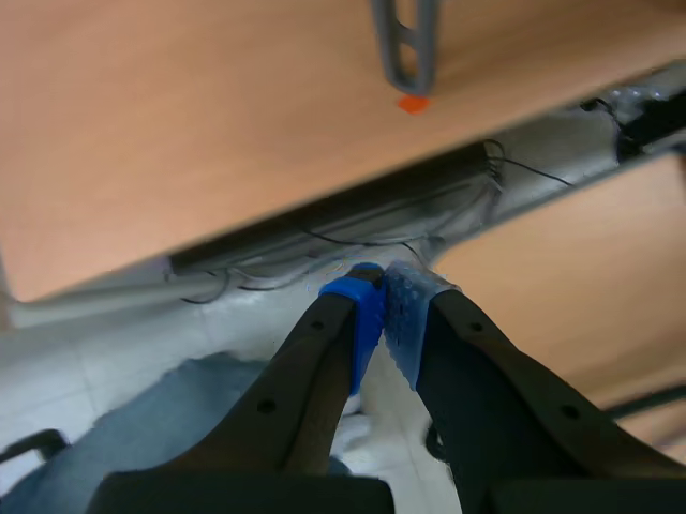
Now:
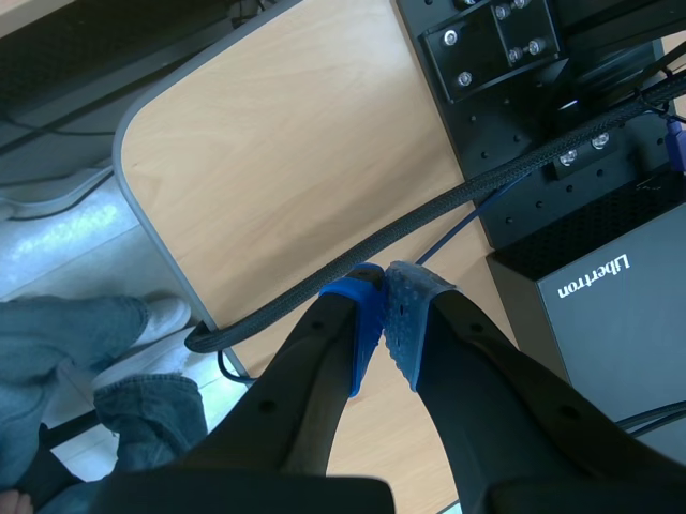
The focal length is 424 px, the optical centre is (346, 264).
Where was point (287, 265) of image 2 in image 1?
hidden
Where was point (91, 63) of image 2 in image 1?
[376, 195]
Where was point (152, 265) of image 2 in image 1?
hidden
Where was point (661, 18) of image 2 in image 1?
out of view
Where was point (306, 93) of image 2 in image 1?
[588, 255]
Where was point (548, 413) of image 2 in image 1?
on the gripper
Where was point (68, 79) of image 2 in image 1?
[356, 205]
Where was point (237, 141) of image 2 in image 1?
[519, 286]
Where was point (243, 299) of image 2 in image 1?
hidden
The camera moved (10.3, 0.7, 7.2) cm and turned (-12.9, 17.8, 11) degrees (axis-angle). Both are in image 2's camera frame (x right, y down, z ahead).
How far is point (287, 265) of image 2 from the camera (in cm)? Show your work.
Same point in image 1: hidden, so can't triangulate
Depth by eye ≈ 33.2 cm
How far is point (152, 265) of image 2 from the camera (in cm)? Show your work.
Same point in image 1: hidden, so can't triangulate
Depth by eye ≈ 94.5 cm
